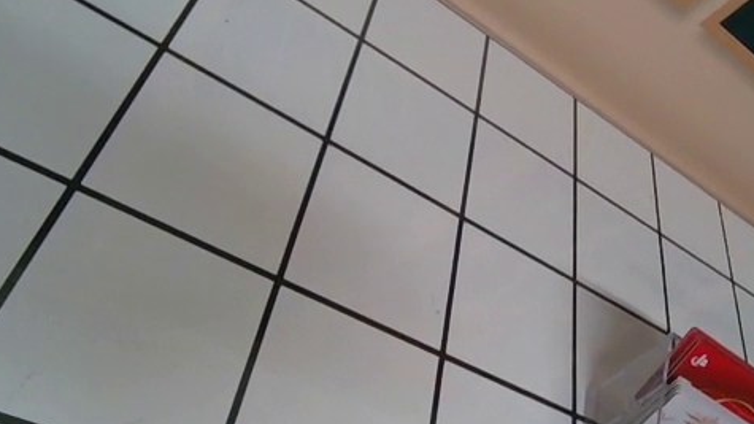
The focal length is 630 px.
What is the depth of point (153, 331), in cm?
26.4
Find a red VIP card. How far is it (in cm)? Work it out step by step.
Position in the image: (700, 361)
Opposite edges: (717, 401), (740, 357)
Span in pixels = sqrt((740 - 717)^2 + (401 - 357)^2) = 50 px
Physical span: about 3.0 cm
Distance from the camera = focal length * physical span / span in pixels = 630 * 3.0 / 50 = 37.8 cm
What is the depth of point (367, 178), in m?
0.373
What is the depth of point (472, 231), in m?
0.404
